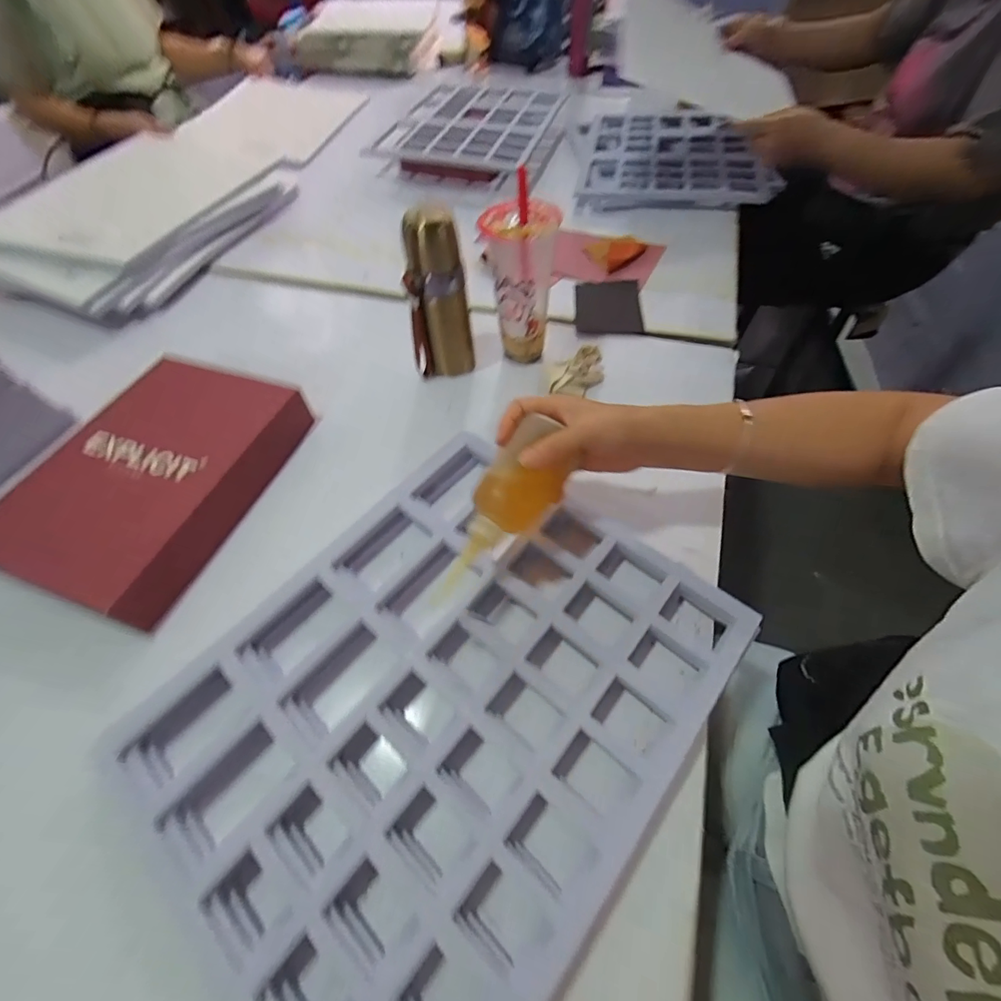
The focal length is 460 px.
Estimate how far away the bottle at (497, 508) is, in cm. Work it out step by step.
Endpoints: (554, 420), (435, 604)
Real span ≈ 18.1 cm
Span in the image = sqrt((554 - 435)^2 + (604 - 420)^2) = 219 px
Distance = focal length * real span / span in the image = 460 * 18.1 / 219 = 38.0 cm
